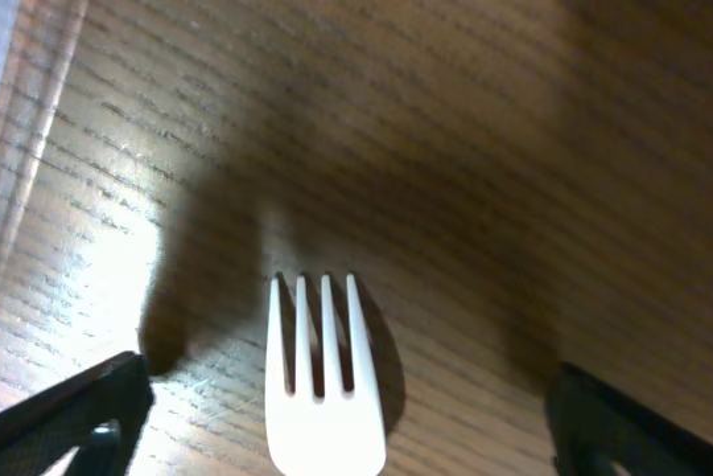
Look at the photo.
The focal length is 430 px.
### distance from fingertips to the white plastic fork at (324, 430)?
The gap is 0.008m.

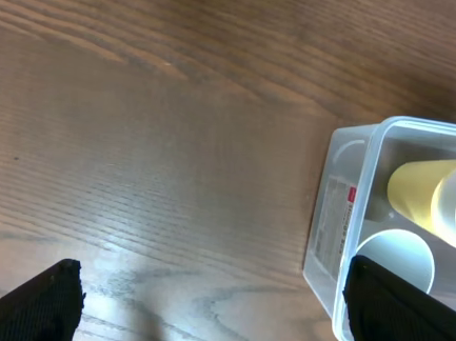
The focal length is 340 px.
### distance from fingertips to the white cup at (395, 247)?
The gap is 0.248m.

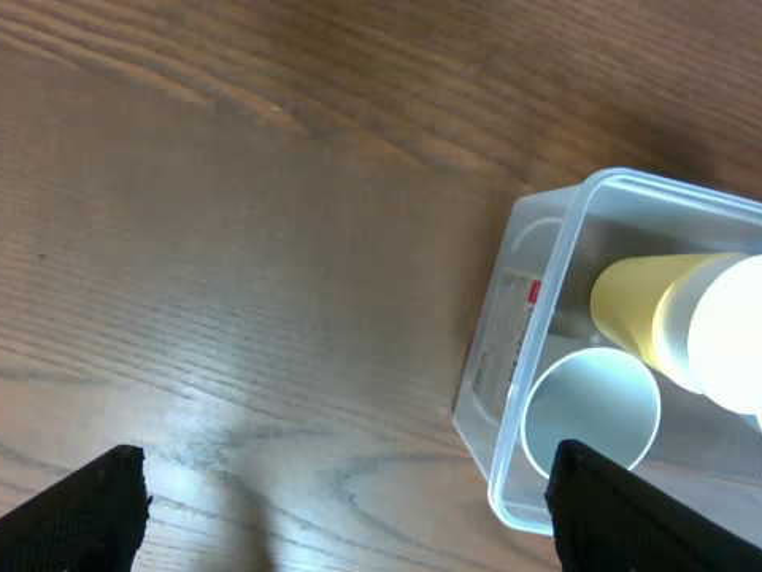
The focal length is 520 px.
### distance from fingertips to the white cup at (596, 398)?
The gap is 0.254m.

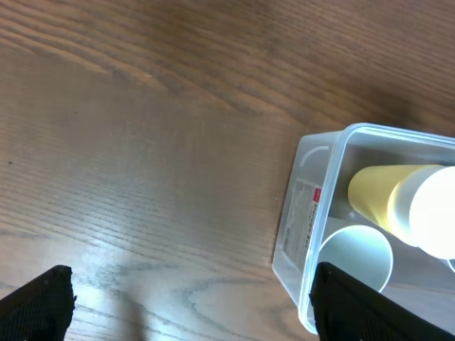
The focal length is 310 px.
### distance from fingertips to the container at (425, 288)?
The gap is 0.434m.

